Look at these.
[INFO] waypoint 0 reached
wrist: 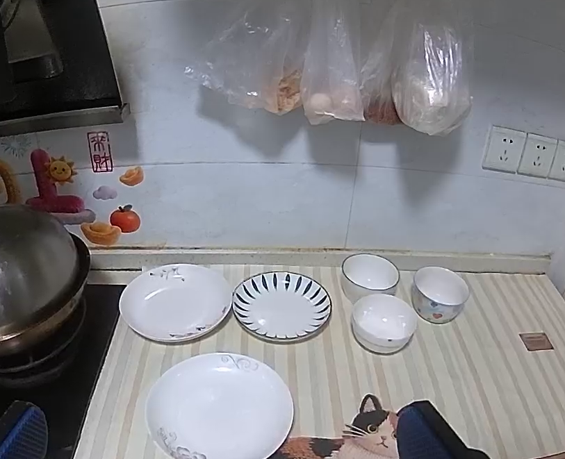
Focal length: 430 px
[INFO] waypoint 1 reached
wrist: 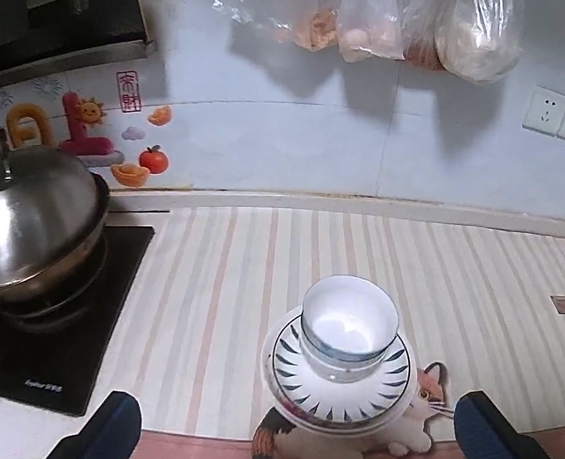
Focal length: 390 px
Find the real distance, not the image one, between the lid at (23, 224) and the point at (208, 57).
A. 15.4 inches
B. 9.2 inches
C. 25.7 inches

A

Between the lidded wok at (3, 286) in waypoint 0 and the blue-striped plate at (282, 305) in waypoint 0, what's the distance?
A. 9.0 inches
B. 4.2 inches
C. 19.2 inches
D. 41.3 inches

C

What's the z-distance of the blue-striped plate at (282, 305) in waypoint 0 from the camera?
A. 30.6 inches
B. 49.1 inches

A

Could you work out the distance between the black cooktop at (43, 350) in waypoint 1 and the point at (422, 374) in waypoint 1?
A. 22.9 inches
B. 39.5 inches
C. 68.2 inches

A

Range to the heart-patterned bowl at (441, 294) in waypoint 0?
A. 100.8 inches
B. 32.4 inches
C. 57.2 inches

B

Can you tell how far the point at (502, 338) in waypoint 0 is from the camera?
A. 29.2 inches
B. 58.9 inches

A

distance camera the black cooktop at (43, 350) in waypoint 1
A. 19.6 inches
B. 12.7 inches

A

